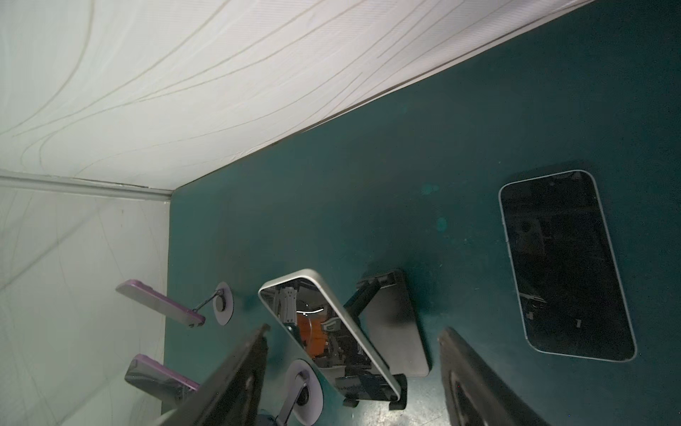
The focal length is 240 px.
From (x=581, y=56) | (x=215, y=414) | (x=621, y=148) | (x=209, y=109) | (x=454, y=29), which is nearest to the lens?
(x=215, y=414)

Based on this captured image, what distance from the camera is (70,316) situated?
597 mm

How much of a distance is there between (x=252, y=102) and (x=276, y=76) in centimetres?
7.3

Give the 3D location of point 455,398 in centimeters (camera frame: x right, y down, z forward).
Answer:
(3.3, 5.8, 7.7)

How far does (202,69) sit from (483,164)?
0.341 metres

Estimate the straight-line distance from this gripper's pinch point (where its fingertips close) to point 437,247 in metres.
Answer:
0.213

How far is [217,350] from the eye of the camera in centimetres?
53.7

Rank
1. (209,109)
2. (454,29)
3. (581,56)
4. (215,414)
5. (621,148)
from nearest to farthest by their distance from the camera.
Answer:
(215,414), (621,148), (581,56), (454,29), (209,109)

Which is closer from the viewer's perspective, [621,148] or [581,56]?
[621,148]

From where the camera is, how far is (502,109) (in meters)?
0.256

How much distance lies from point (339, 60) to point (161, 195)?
0.783 metres

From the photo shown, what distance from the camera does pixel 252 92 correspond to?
0.335m

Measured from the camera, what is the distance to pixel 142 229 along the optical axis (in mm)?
733

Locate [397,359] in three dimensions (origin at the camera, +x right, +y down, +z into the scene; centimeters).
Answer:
(5.3, 17.6, 29.1)

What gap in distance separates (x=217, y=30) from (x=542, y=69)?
327 millimetres

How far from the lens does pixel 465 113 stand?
278mm

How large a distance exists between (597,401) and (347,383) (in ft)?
0.695

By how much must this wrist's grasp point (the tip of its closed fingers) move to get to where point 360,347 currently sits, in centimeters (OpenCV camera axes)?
(0.7, 6.0, 10.4)

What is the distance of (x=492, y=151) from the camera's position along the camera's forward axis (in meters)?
0.258

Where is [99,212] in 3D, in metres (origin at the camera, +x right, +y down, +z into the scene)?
(-0.709, 0.020, 0.663)

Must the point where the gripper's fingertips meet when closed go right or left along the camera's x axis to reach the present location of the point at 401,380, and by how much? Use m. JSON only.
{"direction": "right", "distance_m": 0.046}

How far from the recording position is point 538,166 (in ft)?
0.767

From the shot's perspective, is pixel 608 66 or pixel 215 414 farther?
pixel 608 66

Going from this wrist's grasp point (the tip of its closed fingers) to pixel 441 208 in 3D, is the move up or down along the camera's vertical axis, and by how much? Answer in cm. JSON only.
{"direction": "up", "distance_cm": 4.6}

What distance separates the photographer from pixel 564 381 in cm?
20.9

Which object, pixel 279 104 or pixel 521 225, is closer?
pixel 521 225

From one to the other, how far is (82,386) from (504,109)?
3.419 ft
